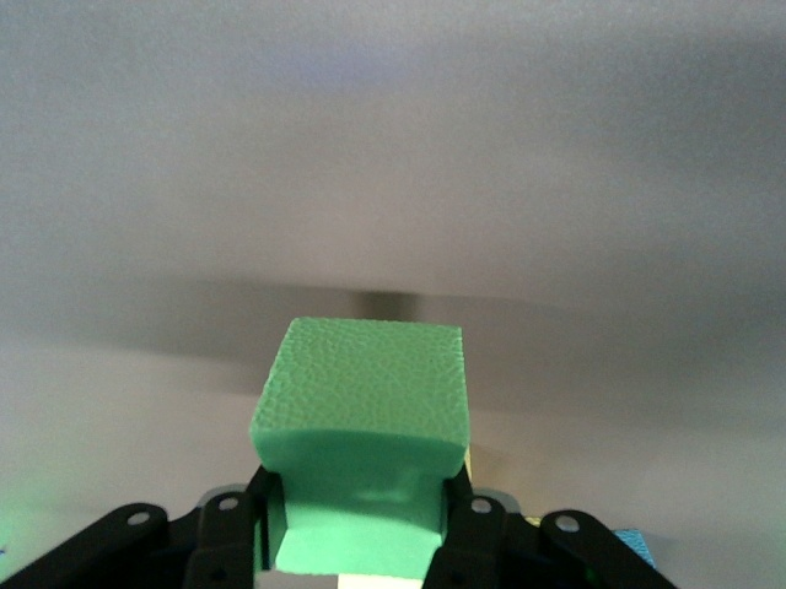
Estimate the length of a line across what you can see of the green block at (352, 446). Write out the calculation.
Real size ≈ 5.6 cm
Edge pixels: (255, 443), (465, 451)
Apparent size = √((465 - 255)² + (451 - 443)²) = 210 px
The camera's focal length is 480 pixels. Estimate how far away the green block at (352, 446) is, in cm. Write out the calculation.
Distance = focal length · real size / apparent size = 480 · 5.6 / 210 = 12.8 cm
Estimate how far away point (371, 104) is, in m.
0.162
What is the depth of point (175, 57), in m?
0.155
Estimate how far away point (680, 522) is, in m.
0.294
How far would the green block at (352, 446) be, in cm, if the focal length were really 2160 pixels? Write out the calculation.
Distance = focal length · real size / apparent size = 2160 · 5.6 / 210 = 57.6 cm
